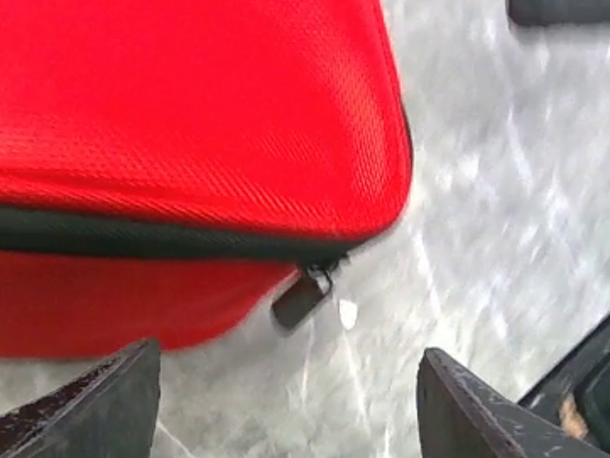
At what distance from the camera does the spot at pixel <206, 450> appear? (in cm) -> 21.1 centimeters.
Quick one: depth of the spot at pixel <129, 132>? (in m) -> 0.130 meters.
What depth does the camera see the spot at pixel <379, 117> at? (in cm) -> 16.5 centimeters.
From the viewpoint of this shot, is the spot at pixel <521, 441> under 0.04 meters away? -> No.
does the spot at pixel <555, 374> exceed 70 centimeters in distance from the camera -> No.
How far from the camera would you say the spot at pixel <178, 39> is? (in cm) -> 14.5 centimeters.
